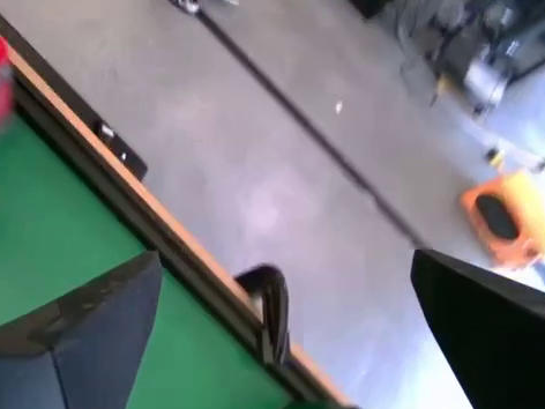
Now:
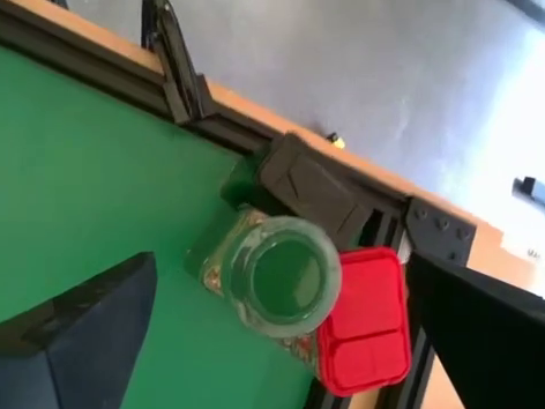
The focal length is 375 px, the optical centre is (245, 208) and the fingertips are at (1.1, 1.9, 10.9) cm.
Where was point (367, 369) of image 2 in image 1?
out of view
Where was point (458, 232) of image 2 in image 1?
out of view
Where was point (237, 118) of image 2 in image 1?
[302, 371]
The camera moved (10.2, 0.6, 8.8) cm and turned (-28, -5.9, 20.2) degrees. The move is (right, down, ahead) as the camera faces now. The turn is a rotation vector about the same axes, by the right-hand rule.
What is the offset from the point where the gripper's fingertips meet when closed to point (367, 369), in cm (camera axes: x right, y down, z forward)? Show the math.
In image 1: out of view, so can't triangulate
Depth ≈ 19.3 cm
Right of the camera = (x − centre x) × depth / focal length = (367 − 245) × 19.3 / 375 = 6.3 cm
Down from the camera = (y − centre y) × depth / focal length = (369 − 208) × 19.3 / 375 = 8.3 cm
From the fingertips = (right, down, depth) − fingertips = (6.3, 8.3, 19.3) − (1.1, 1.9, 10.9) = (5.2, 6.4, 8.4) cm
If I closed now, would that point be between the fingertips? no
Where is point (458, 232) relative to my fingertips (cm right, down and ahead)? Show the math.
In image 1: out of view, so can't triangulate
Depth ≈ 26.4 cm
Right of the camera ≈ 15.2 cm
Down from the camera ≈ 1.7 cm
From the fingertips = (right, down, depth) − fingertips = (15.2, 1.7, 26.4) − (1.1, 1.9, 10.9) = (14.1, -0.2, 15.5) cm
If I closed now, would that point be between the fingertips? no
